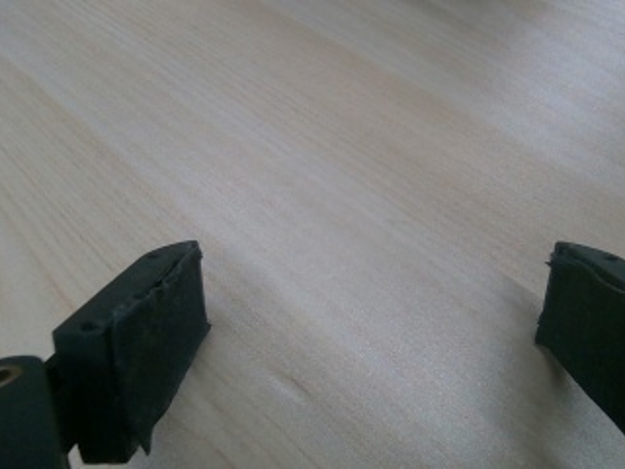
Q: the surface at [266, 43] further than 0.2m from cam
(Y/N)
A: N
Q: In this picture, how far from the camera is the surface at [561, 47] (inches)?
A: About 5.7in
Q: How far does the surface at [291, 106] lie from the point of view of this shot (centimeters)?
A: About 13.7cm
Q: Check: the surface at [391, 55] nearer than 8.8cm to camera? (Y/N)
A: N
